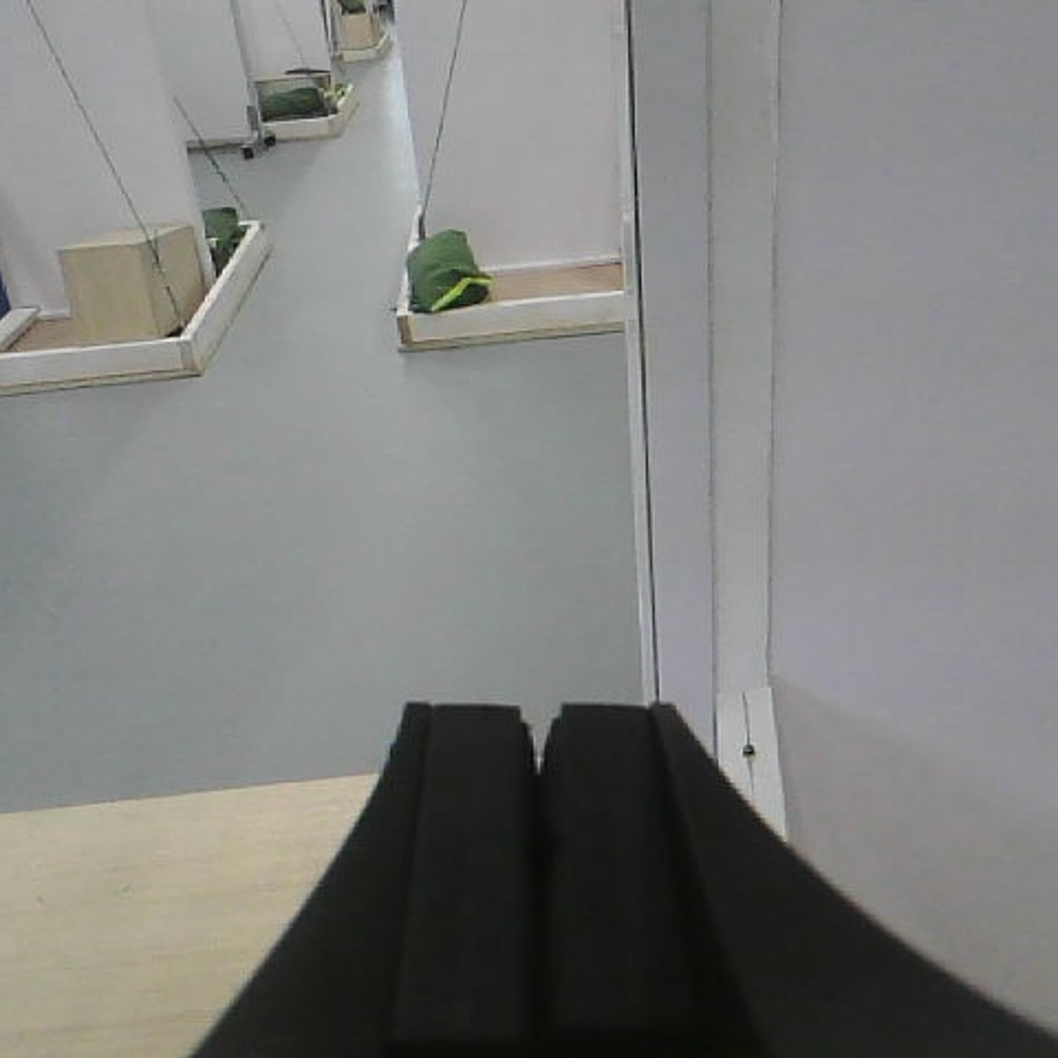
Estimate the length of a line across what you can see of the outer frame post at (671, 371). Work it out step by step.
Physical size ≈ 3.6 cm
Endpoints: (637, 372), (710, 371)
Size in the image = sqrt((710 - 637)^2 + (372 - 371)^2) = 73 px
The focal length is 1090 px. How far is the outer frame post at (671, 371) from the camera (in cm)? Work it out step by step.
Depth = focal length * physical size / size in the image = 1090 * 3.6 / 73 = 53.8 cm
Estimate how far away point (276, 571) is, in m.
1.896
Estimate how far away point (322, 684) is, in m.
1.725
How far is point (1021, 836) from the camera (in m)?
0.698
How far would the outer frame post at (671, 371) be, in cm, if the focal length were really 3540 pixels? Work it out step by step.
Depth = focal length * physical size / size in the image = 3540 * 3.6 / 73 = 174.6 cm
